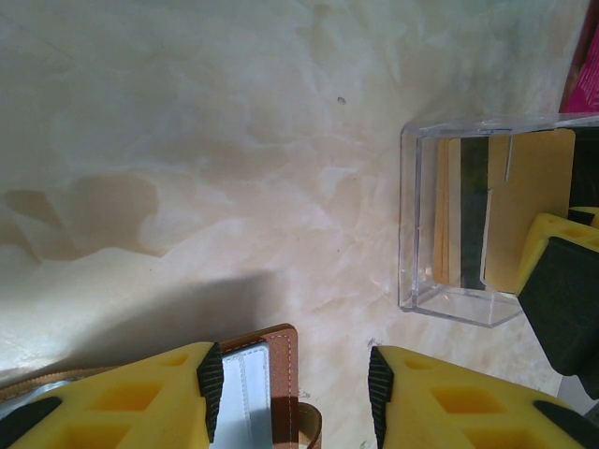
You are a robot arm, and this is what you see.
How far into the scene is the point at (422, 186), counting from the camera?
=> 20.7 cm
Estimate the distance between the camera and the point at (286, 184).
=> 15.1 cm
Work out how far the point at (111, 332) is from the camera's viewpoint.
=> 12.0 cm
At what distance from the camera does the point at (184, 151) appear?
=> 12.2 cm
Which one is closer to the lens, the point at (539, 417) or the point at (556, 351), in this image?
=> the point at (539, 417)
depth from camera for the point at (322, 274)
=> 17.4 cm
